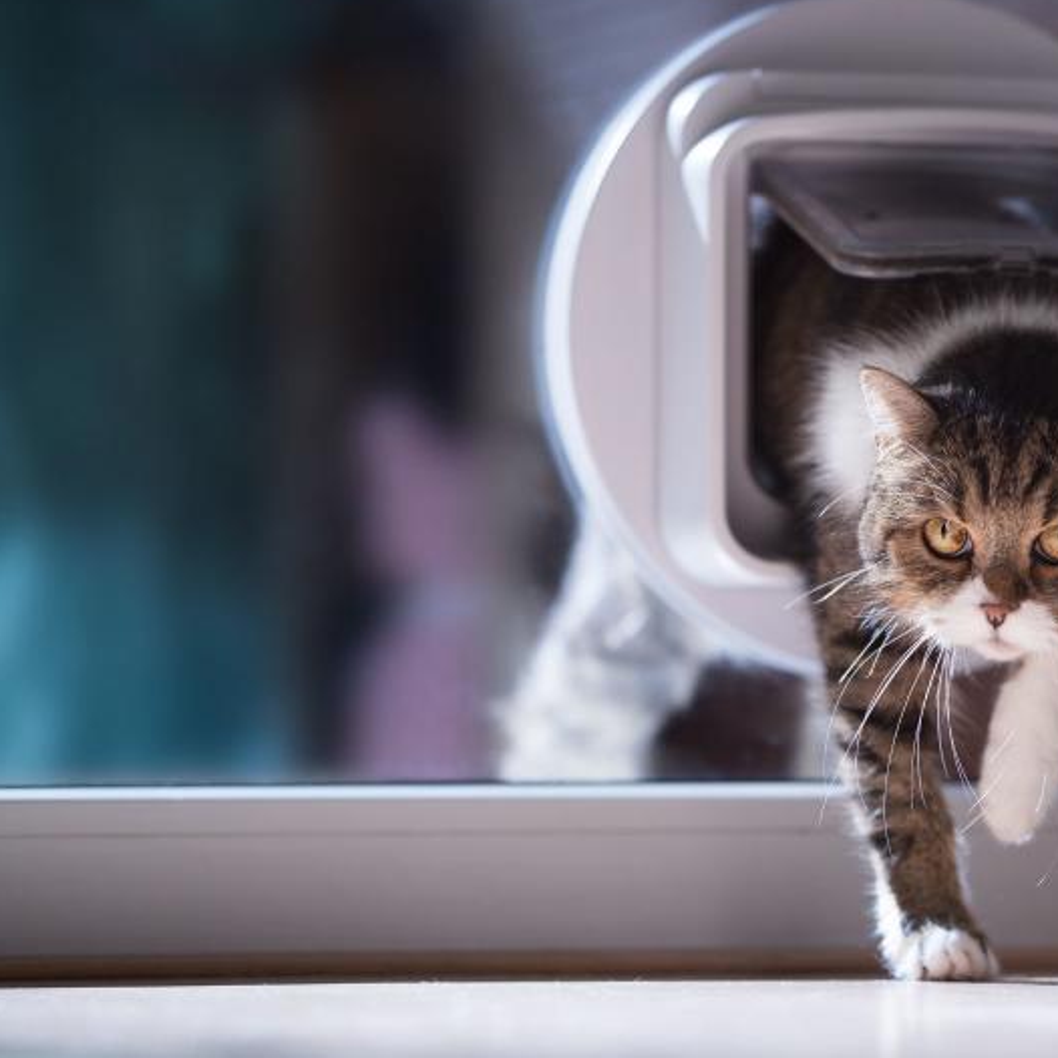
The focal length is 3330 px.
Input: How far away from the viewer does the cat @ column 956, row 538 sit, in m?
Output: about 1.28 m
Input: what is distance of the white cat flap frame to the camera
Report lengths in m.
Output: about 1.29 m
